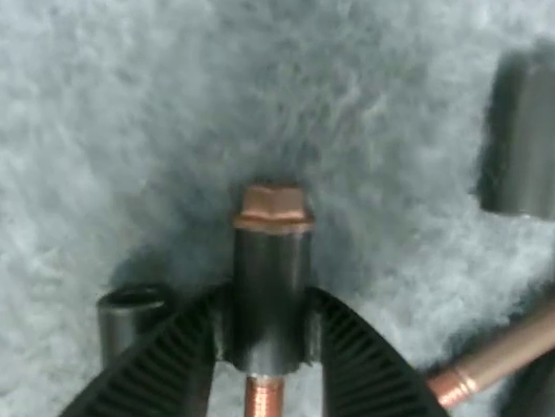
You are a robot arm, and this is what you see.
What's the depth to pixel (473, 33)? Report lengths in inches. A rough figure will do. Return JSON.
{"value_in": 4}
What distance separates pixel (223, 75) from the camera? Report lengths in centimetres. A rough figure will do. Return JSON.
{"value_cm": 10}
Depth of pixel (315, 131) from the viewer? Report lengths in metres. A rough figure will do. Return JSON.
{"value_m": 0.11}
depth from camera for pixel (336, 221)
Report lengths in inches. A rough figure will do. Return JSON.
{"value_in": 4}
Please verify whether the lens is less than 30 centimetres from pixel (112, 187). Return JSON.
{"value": true}
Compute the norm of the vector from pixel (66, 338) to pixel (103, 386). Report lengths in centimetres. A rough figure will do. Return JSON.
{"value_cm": 3}
